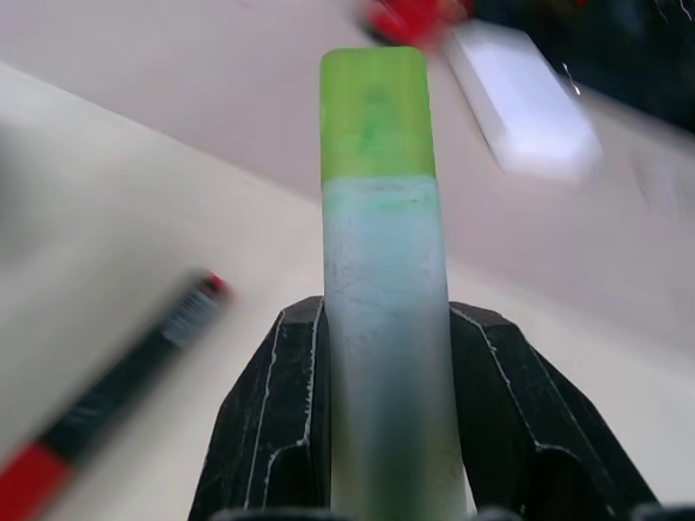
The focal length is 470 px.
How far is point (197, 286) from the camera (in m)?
0.220
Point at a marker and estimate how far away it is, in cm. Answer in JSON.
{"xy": [32, 477], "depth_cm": 15.8}
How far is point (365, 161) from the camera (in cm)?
9.4
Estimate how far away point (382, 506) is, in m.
0.079
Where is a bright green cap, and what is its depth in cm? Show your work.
Position in the image: (375, 100)
Edge pixels: (321, 116), (428, 110)
Size in pixels = √((428 − 321)² + (116 − 110)²) = 107 px
Physical size ≈ 2.3 cm
Depth = focal length × physical size ÷ size in pixels = 470 × 2.3 ÷ 107 = 10.1 cm
